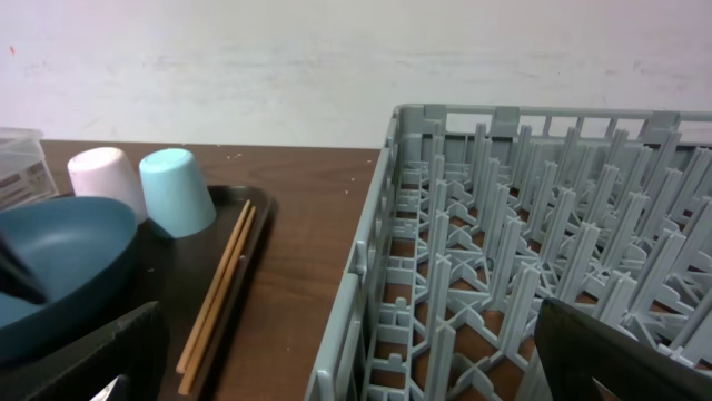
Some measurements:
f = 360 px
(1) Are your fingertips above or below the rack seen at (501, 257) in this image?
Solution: below
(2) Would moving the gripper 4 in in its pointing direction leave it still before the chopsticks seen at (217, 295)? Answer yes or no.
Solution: yes
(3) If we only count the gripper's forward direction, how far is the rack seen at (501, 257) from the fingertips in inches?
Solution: 6.7 in
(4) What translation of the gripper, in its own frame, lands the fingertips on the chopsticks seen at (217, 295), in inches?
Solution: left by 4.8 in / down by 5.5 in / forward by 7.2 in
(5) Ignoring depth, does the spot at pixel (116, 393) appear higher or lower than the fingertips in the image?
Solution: lower
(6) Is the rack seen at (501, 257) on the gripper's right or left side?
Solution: right
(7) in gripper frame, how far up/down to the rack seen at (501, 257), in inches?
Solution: down by 3.6 in
